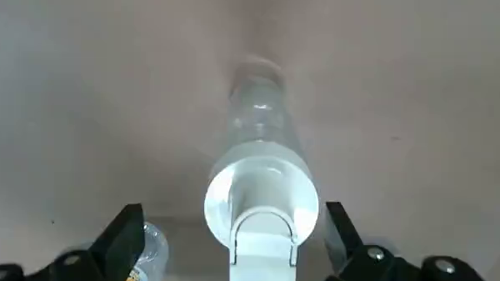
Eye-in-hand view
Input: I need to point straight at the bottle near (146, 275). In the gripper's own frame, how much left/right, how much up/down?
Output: Shift 124 millimetres left and 192 millimetres down.
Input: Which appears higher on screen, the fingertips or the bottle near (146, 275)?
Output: In the camera image, the fingertips appear higher than the bottle near (146, 275).
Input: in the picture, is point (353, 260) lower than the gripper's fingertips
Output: Yes.
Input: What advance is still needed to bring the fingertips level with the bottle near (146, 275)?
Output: 211 millimetres or so.
